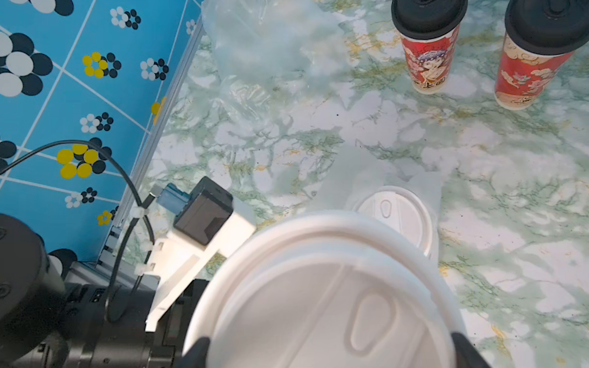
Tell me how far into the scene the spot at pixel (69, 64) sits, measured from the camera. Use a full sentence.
The z-distance from the camera to the spot at pixel (69, 64) is 60.9 cm.
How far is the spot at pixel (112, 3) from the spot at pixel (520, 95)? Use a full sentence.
As the crow flies, the spot at pixel (112, 3) to the spot at pixel (520, 95) is 72.8 cm.
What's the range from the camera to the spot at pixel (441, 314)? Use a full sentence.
The spot at pixel (441, 314) is at a depth of 9.1 cm.
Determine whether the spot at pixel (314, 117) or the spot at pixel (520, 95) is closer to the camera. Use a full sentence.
Out of the spot at pixel (314, 117) and the spot at pixel (520, 95), closest to the camera is the spot at pixel (520, 95).
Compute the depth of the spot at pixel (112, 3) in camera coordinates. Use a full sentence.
The distance from the camera to the spot at pixel (112, 3) is 64.1 cm.
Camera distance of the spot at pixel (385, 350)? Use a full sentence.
From the viewpoint of this photo, the spot at pixel (385, 350) is 8.9 cm away.
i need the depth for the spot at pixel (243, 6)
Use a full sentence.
Looking through the camera, the spot at pixel (243, 6) is about 71.4 cm away.
